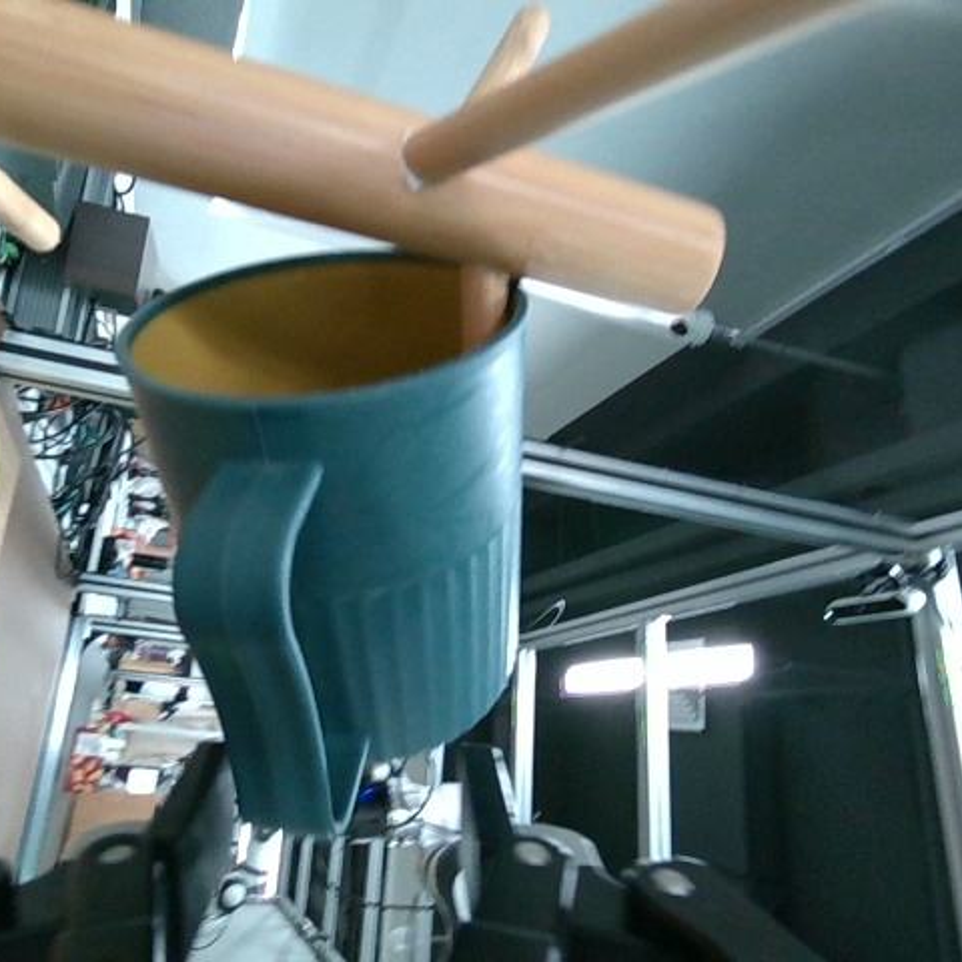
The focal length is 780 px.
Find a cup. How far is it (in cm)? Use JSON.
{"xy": [335, 449], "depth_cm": 12.5}
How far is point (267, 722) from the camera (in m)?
0.124
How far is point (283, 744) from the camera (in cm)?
12.6
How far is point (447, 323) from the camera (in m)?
0.162
